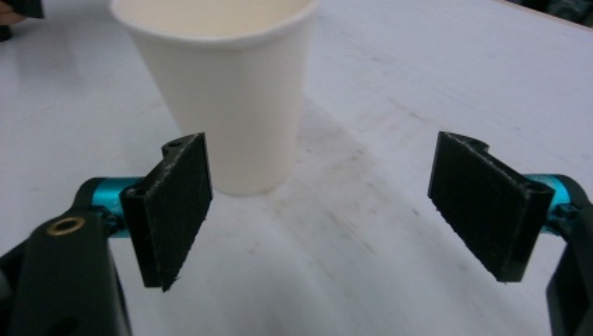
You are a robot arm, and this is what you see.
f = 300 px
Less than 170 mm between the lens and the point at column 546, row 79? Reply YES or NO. NO
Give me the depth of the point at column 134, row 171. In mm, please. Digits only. 173
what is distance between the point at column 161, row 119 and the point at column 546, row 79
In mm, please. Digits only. 291
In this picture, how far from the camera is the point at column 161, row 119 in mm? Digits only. 204
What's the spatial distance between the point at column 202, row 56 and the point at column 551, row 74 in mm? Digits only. 277
